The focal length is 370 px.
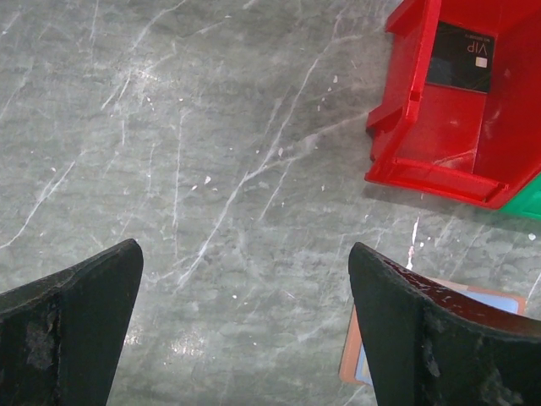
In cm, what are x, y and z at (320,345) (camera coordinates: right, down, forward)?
(4.4, 12.5, 32.1)

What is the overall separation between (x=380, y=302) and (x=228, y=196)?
0.216 metres

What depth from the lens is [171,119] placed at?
307mm

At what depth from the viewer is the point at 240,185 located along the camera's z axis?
12.38 inches

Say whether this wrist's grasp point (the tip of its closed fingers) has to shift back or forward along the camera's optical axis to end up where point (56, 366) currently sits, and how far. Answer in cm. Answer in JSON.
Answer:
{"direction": "back", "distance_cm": 6.4}

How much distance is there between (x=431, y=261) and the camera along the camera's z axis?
0.337m

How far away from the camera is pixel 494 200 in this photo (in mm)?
301

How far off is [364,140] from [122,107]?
0.212 meters

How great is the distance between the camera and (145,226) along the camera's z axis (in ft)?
0.992

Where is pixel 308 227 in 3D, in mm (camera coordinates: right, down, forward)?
(33, 22, 322)

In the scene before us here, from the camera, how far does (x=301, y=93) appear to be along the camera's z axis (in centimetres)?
32.4

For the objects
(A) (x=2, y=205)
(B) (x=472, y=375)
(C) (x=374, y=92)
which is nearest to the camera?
(B) (x=472, y=375)

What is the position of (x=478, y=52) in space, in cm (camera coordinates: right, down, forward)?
(19.4, -14.0, 34.4)

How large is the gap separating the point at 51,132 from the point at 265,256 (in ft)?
0.676

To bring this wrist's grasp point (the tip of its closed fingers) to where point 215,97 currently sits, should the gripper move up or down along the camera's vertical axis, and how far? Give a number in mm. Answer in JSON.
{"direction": "up", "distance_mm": 109}

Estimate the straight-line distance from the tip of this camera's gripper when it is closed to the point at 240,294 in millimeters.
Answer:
175

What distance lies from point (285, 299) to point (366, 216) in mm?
103

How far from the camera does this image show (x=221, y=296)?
31.0 cm

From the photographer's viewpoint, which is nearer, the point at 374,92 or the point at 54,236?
the point at 54,236

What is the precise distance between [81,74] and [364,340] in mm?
299

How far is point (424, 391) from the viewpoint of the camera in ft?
0.273

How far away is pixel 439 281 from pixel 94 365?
313 millimetres

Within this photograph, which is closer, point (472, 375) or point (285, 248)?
point (472, 375)

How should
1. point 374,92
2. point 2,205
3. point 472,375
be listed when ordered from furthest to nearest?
point 374,92, point 2,205, point 472,375

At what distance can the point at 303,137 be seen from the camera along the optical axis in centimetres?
32.3

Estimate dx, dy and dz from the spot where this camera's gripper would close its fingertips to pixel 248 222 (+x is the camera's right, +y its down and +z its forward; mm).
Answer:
(-8, -2, 166)

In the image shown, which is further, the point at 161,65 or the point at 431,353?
the point at 161,65
